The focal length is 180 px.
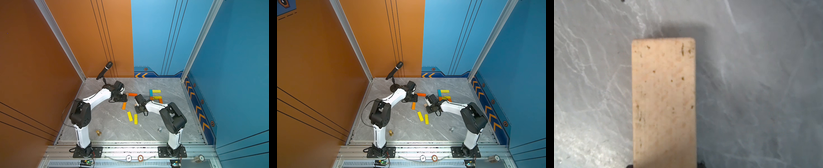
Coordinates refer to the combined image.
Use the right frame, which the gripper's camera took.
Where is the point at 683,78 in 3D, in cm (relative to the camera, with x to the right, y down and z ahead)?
(-0.3, -0.3, 8.3)

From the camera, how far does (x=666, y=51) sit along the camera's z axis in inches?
3.20

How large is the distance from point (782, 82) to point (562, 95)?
121mm

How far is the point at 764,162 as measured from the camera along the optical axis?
0.106m

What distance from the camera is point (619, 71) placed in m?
0.098

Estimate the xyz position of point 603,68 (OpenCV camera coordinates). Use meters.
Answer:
(-0.048, -0.008, 0.097)

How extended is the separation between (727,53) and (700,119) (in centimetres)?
3.6

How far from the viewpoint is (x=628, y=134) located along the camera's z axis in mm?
101

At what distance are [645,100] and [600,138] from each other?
0.135 feet

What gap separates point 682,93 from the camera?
84 millimetres

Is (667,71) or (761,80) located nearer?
(667,71)

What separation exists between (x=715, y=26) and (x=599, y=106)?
0.249 feet

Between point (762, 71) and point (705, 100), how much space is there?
3.3cm

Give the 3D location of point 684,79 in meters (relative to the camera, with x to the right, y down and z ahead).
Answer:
(-0.002, -0.002, 0.083)

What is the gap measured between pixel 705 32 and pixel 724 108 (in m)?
0.039

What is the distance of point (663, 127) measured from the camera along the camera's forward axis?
84 millimetres

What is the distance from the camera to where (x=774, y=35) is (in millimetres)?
101

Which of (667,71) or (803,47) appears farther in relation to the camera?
(803,47)

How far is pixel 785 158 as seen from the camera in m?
0.107

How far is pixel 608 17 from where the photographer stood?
9.5 centimetres
